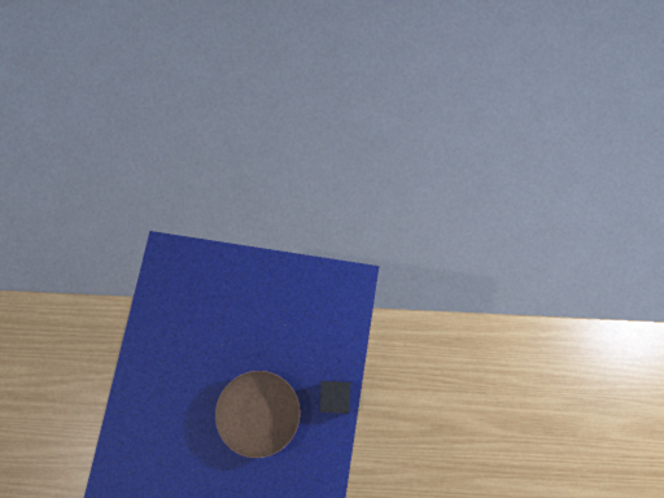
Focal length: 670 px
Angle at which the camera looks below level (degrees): 74
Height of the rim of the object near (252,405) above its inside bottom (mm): 31
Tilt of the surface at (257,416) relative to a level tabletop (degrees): 0
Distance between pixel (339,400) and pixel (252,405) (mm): 121
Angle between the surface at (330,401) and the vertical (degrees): 90
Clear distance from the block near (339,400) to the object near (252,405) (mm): 25
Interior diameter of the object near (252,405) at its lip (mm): 107
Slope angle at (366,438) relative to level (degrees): 0
